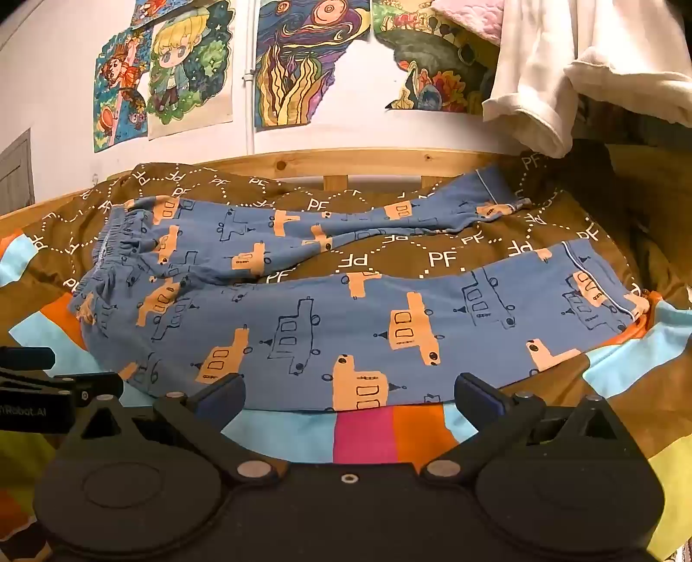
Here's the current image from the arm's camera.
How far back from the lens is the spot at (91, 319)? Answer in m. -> 0.301 m
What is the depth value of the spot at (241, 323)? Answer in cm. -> 32.0 cm
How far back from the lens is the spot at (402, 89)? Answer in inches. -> 22.5 in
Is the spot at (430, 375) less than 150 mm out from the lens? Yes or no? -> no
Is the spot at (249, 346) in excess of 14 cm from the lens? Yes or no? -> yes
